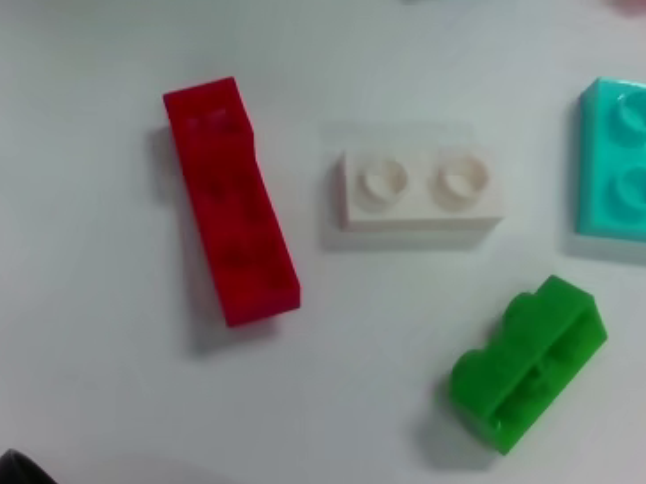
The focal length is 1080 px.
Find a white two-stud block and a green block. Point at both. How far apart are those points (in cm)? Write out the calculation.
White two-stud block: at (410, 187), depth: about 21.5 cm
Green block: at (504, 382), depth: about 19.8 cm
Offset in the image plane: about 3.8 cm
Depth offset = 21.5 - 19.8 = 1.7 cm
Straight-line distance = sqrt(offset in the image plane^2 + depth offset^2) = sqrt(3.8^2 + 1.7^2) = 4.2 cm
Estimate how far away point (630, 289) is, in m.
0.218
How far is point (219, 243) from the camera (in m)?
0.214
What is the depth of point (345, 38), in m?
0.234
